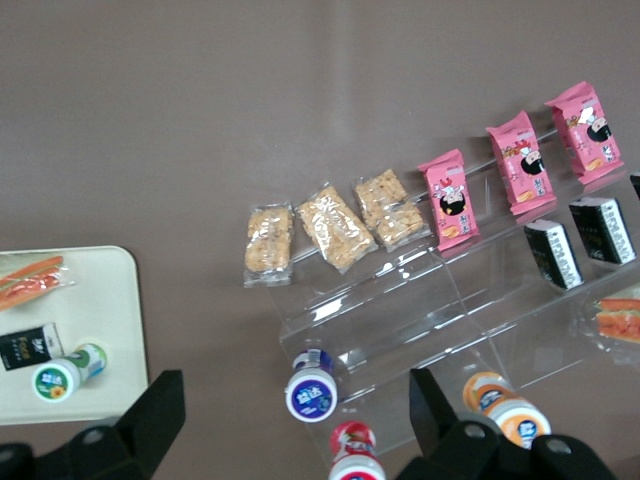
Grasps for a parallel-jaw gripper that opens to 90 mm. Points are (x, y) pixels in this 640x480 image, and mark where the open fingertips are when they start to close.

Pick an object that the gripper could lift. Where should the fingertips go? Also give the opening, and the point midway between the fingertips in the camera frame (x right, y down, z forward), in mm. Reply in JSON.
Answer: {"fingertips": [[53, 350], [84, 395]], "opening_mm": 76, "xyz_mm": [-358, 186, 534]}

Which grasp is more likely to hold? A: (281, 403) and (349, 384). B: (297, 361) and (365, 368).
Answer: A

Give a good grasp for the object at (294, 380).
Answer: [[278, 383], [346, 389]]

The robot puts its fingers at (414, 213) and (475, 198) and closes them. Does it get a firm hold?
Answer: Yes

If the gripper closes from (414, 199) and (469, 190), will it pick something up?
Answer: Yes

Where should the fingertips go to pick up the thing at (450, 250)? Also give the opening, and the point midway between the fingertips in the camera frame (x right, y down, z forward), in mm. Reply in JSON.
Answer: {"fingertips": [[413, 207], [476, 201]], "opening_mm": 87, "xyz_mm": [165, -50, 526]}

